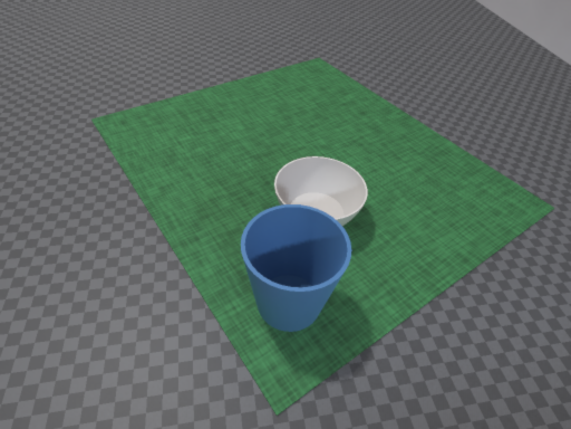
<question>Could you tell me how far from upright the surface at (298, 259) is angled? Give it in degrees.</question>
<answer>9</answer>
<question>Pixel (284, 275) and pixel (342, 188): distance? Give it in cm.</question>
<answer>11.9</answer>
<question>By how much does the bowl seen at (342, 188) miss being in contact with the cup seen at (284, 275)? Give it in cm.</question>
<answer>2.9</answer>
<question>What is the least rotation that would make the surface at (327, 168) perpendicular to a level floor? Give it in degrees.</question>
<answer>18</answer>
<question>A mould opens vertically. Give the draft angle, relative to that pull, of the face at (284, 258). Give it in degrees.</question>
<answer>9</answer>
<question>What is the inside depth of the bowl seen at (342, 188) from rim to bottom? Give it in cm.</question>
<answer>3.6</answer>
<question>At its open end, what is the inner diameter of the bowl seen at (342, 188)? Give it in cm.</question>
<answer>8.6</answer>
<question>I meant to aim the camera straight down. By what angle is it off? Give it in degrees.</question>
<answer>43</answer>
